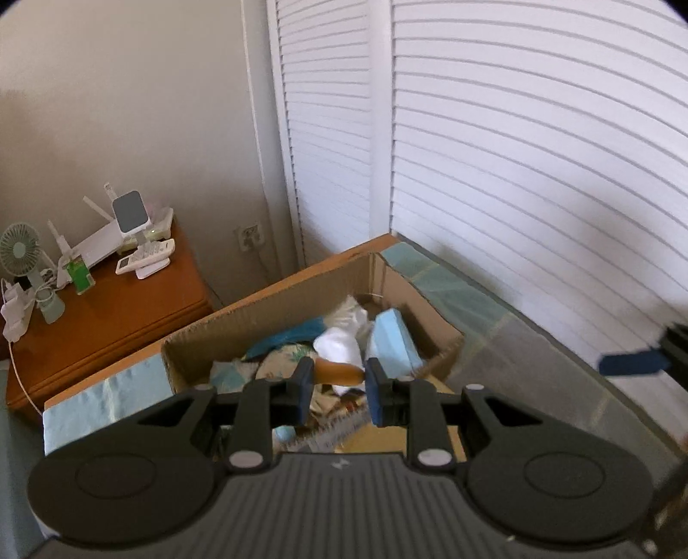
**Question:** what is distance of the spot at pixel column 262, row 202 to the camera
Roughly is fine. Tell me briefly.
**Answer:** Roughly 92 cm.

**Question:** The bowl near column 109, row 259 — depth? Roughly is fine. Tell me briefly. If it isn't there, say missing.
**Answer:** missing

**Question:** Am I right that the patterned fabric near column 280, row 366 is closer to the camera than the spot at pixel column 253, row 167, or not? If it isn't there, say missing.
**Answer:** yes

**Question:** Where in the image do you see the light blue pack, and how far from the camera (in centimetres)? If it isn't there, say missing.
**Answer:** column 391, row 340, 28 cm

